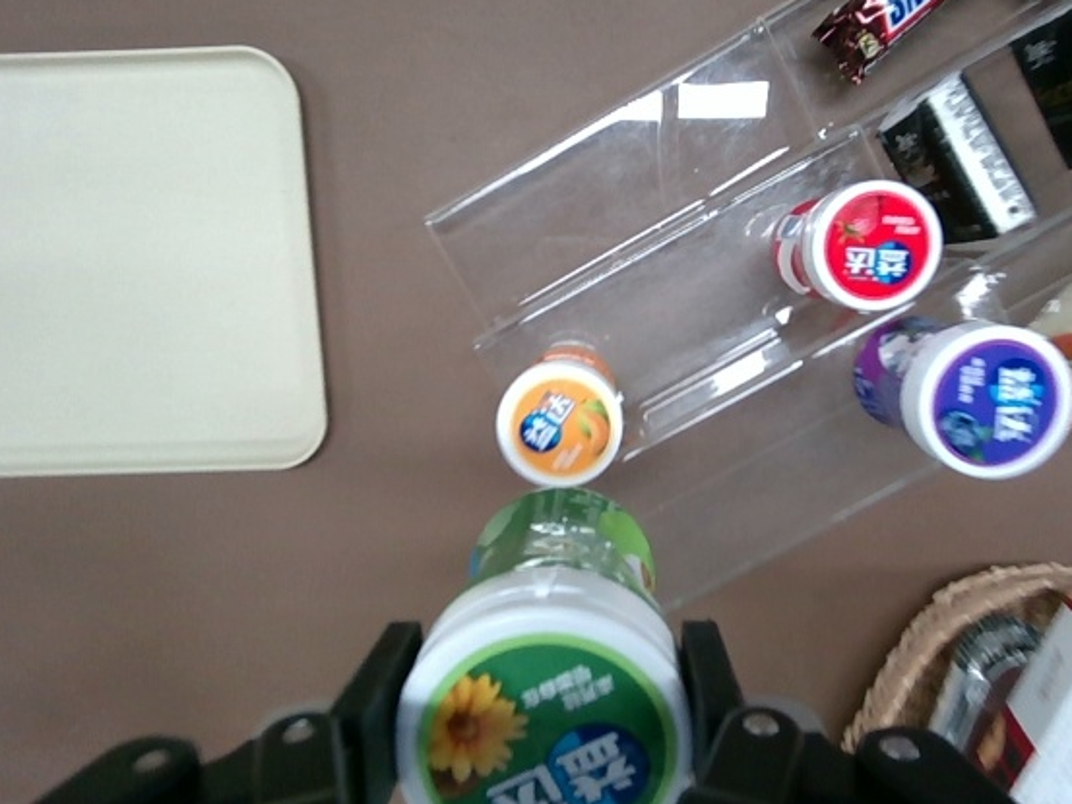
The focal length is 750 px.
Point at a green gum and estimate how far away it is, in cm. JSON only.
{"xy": [539, 723], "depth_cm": 12.7}
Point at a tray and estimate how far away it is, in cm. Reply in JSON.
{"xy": [130, 256], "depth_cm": 48.1}
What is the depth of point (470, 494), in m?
0.503
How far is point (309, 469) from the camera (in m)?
0.501
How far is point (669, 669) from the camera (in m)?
0.127
